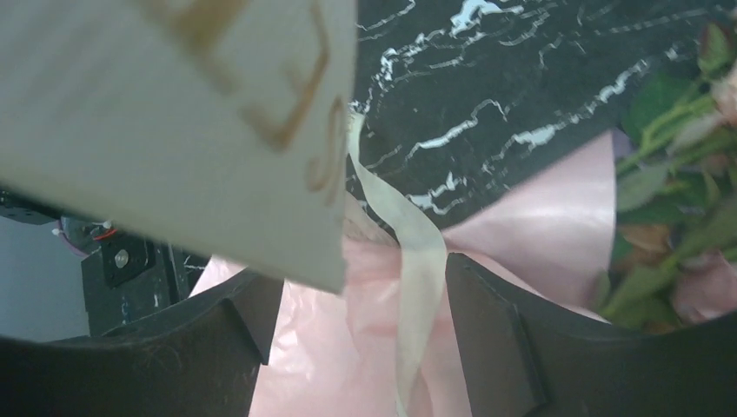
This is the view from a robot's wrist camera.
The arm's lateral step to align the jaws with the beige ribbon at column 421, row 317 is three centimetres right.
